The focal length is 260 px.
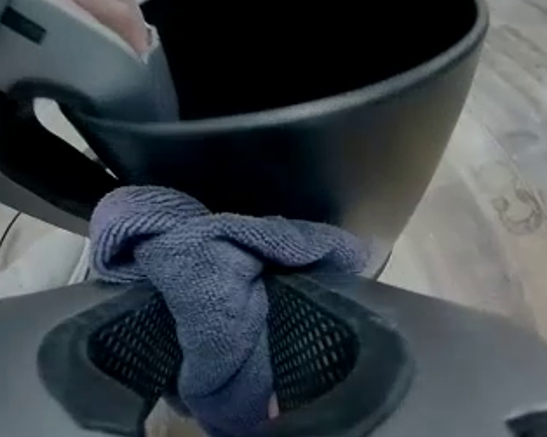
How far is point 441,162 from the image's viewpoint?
32.4 centimetres

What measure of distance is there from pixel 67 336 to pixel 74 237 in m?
0.341

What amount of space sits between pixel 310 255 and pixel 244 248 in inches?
0.94

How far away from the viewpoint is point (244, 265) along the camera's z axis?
0.276ft

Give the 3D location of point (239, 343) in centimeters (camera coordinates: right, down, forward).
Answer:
(-1.0, 4.3, 9.2)

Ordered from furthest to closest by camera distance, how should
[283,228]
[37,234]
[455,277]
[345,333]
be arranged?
[37,234] > [455,277] > [283,228] > [345,333]

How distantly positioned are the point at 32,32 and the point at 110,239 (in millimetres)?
67

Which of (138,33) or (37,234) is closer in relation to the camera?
(138,33)

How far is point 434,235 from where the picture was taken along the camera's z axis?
28.5 cm

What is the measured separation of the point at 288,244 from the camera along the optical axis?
0.089 meters

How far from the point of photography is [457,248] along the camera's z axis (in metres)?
0.275

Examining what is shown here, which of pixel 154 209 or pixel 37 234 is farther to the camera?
pixel 37 234

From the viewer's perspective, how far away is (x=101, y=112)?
6.8 cm

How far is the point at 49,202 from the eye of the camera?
0.089 meters

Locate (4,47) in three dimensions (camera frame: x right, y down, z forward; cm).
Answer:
(-7.9, -4.4, 4.1)

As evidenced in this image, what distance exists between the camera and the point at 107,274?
76mm

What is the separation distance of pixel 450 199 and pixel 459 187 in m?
0.023

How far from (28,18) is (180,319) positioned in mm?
103

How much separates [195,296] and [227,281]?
1.0 cm

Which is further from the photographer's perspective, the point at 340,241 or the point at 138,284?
the point at 340,241

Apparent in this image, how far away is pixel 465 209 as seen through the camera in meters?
0.291

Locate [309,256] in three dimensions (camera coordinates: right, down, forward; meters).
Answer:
(0.012, 0.013, 0.094)

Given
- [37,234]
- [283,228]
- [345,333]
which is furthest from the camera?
[37,234]
